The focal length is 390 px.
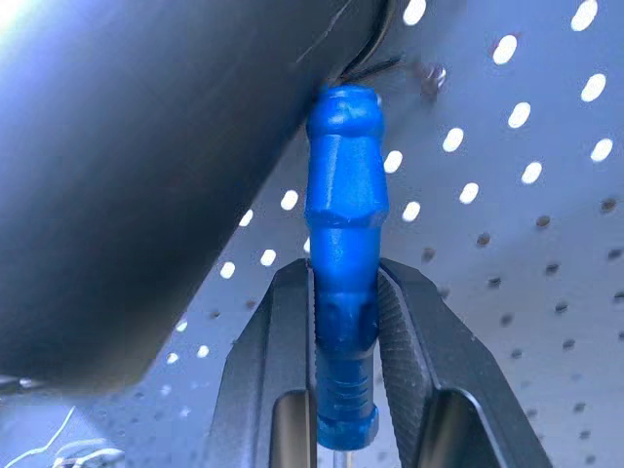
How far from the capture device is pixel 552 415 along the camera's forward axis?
190 mm

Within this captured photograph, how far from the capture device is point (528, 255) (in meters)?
0.143

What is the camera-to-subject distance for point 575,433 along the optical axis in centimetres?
19.4

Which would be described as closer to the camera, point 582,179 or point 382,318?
point 382,318

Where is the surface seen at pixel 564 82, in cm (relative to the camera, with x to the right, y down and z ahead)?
(7.5, -4.6, 11.2)

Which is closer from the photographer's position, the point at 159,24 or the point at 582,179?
the point at 159,24

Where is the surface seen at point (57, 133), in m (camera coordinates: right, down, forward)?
(-0.045, -0.018, 0.067)

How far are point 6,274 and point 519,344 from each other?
0.596ft

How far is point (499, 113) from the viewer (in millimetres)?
119

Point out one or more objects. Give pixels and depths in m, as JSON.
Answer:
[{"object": "screwdriver", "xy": [344, 224], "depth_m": 0.086}]

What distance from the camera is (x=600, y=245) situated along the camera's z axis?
0.447 ft

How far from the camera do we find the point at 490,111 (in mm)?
120

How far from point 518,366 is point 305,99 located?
0.515ft

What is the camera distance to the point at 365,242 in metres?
0.088

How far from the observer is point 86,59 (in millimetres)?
66

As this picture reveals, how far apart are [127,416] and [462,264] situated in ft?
0.705

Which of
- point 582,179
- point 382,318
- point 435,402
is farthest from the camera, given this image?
point 582,179

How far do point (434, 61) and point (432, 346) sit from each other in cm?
8.9
